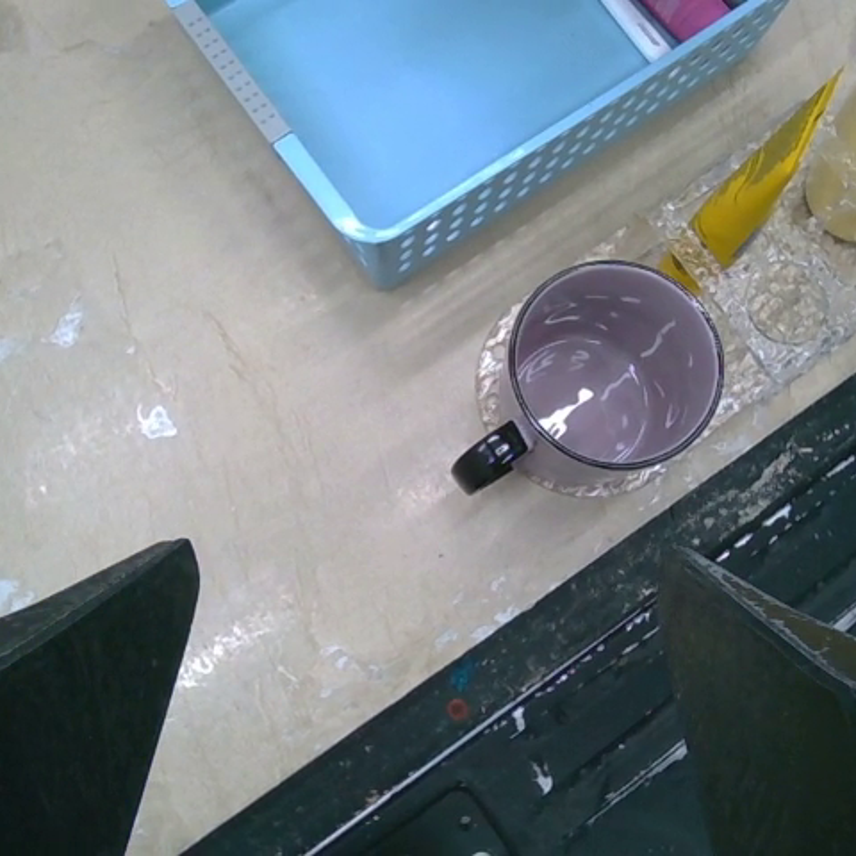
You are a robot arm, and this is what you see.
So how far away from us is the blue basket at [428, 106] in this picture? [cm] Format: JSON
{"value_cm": 42.8}
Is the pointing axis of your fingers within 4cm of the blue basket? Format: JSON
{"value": false}
